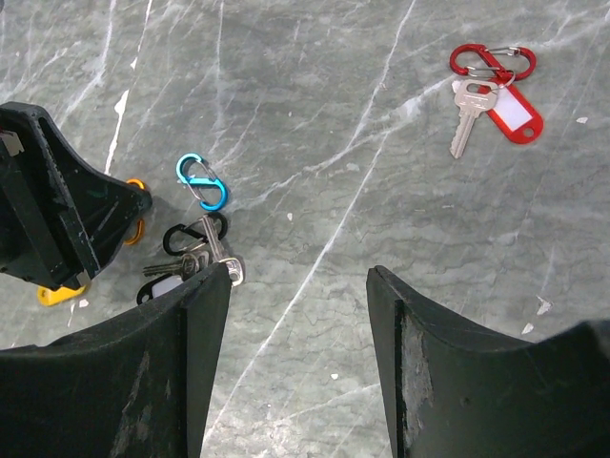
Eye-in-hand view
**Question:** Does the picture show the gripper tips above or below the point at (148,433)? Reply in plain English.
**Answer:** In the picture, the gripper tips are above the point at (148,433).

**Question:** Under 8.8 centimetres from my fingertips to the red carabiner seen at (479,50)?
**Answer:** no

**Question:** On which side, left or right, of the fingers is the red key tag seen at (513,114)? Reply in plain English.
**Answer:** To line up with the red key tag seen at (513,114), the gripper must shift right.

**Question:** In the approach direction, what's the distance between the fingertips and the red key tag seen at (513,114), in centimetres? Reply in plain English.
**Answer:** Only counting the approach direction, the red key tag seen at (513,114) is forward of the fingertip plane by 12.1 centimetres.

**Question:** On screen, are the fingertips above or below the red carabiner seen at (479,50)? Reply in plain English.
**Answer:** The fingertips appear below the red carabiner seen at (479,50) in the picture.

